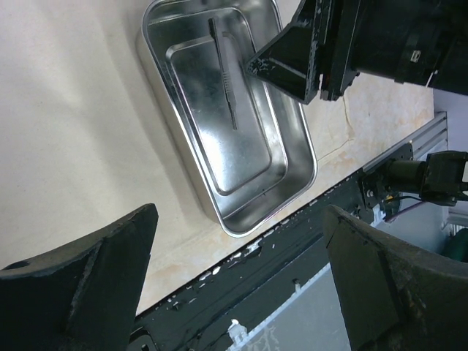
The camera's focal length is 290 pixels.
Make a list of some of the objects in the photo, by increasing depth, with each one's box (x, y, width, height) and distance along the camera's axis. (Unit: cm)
- metal scalpel handle: [208, 17, 30, 113], 31.6 cm
- silver metal tray: [137, 0, 180, 237], 35.3 cm

